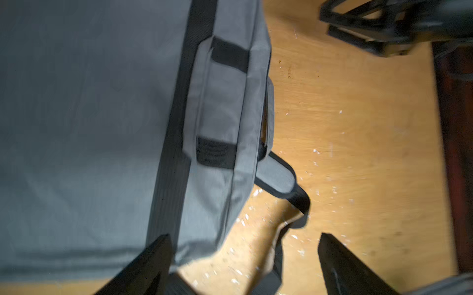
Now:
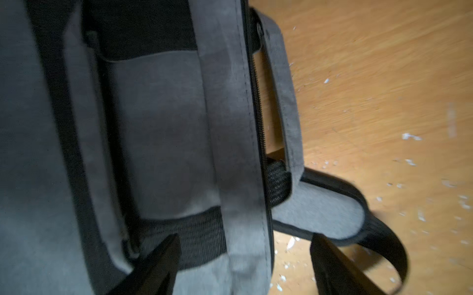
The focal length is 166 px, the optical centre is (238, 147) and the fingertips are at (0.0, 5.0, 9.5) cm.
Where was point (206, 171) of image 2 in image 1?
[236, 123]
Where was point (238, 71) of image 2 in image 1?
[259, 89]
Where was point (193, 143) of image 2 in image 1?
[234, 109]
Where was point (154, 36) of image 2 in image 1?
[230, 61]
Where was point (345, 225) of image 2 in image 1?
[285, 184]
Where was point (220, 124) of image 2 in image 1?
[248, 105]
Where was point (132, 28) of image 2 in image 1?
[222, 54]
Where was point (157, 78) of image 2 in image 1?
[227, 76]
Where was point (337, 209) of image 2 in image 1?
[283, 175]
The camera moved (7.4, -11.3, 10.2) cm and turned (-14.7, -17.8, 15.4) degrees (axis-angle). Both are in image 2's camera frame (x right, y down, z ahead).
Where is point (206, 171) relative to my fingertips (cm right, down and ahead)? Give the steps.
Same point in image 1: (236, 123)
Lens distortion: small
Corrected for the turn = (236, 123) rotated by (14.7, 17.8, -15.4) degrees = (277, 69)
Disparity in y = 69 − 171 = -102 px
Pixels from centre = 69 − 147 = -78 px
Depth = (focal length × move down − pixels from centre × move ahead) / disparity = (166 × (-11.3) − (-78) × 10.2) / (-102) = (-1875.8 − (-795.6)) / (-102) = -1080.2 / (-102) = 10.6 cm
Right of the camera = (x − centre x) × depth / focal length = (206 − 238) × 10.6 / 166 = -2.0 cm
Down from the camera = (y − centre y) × depth / focal length = (171 − 147) × 10.6 / 166 = 1.5 cm
Offset = (right, down, depth) − fingertips = (-2.0, 1.5, 10.6) − (0.0, 5.0, 9.5) = (-2.0, -3.5, 1.1) cm
Between the fingers? no
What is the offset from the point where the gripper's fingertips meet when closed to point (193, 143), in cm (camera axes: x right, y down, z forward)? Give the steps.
Same point in image 1: (234, 109)
Lens distortion: small
Corrected for the turn = (234, 109) rotated by (14.7, 17.8, -15.4) degrees = (271, 54)
Disparity in y = 54 − 143 = -89 px
Pixels from centre = 54 − 147 = -93 px
Depth = (focal length × move down − pixels from centre × move ahead) / disparity = (166 × (-11.3) − (-93) × 10.2) / (-89) = (-1875.8 − (-948.6)) / (-89) = -927.2 / (-89) = 10.4 cm
Right of the camera = (x − centre x) × depth / focal length = (193 − 238) × 10.4 / 166 = -2.8 cm
Down from the camera = (y − centre y) × depth / focal length = (143 − 147) × 10.4 / 166 = -0.3 cm
Offset = (right, down, depth) − fingertips = (-2.8, -0.3, 10.4) − (0.0, 5.0, 9.5) = (-2.8, -5.3, 0.9) cm
Between the fingers? no
